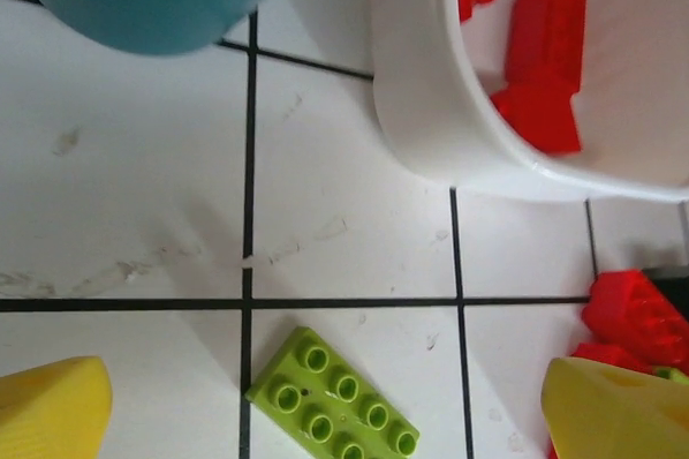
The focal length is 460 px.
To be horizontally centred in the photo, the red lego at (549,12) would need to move left.
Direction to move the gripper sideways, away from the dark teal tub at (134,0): right.
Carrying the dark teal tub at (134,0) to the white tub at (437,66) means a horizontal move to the right in the frame.
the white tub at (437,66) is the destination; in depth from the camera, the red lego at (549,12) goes closer
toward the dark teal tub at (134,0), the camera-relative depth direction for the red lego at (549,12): closer
